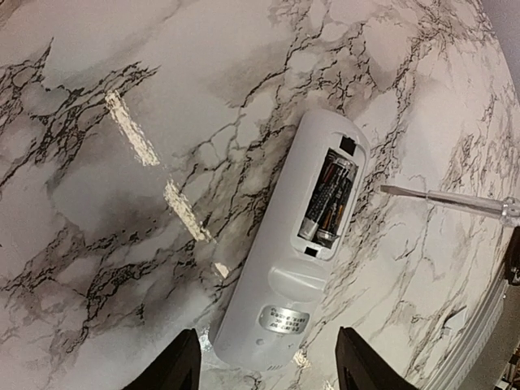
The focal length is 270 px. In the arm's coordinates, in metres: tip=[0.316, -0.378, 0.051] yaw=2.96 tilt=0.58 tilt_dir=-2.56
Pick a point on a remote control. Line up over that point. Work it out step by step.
Remote control: pixel (276, 275)
Going straight down, the gripper lands at: (247, 320)
Offset right in the image ≈ 0.015 m
Offset up in the image ≈ 0.020 m
Image right, in the arm's axes = (cos(yaw), sin(yaw)) = (cos(2.96), sin(2.96)) = (-0.984, 0.181)
Image up, in the arm's axes = (-sin(yaw), cos(yaw)) = (-0.181, -0.984)
Move = offset right × image right + offset up × image up = 0.015 × (-0.984, 0.181) + 0.020 × (-0.181, -0.984) = (-0.018, -0.017) m
Target = tip + move = (0.316, -0.378) + (-0.018, -0.017) = (0.298, -0.395) m
Length of the move = √((-0.018)² + (-0.017)²) = 0.025 m
Lined up before moving (within 0.02 m)? 0.025 ≥ 0.02, so no
